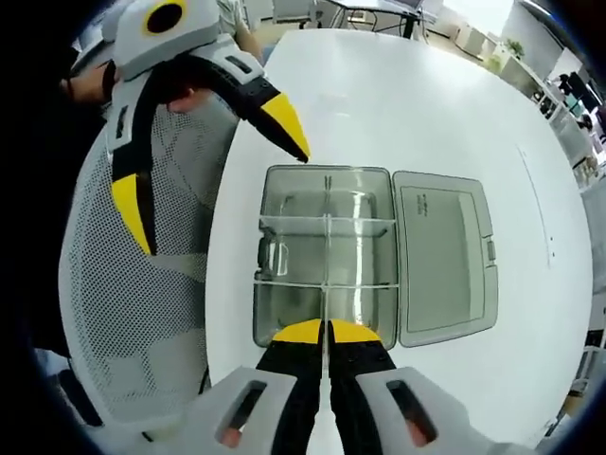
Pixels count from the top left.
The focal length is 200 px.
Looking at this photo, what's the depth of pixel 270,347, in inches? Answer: approximately 2.9 in
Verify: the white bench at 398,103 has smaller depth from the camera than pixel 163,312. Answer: no
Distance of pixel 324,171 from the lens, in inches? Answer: approximately 7.3 in
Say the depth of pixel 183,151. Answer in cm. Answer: approximately 20.0 cm
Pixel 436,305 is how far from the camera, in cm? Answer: approximately 15.0 cm
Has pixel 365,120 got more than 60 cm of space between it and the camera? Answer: no
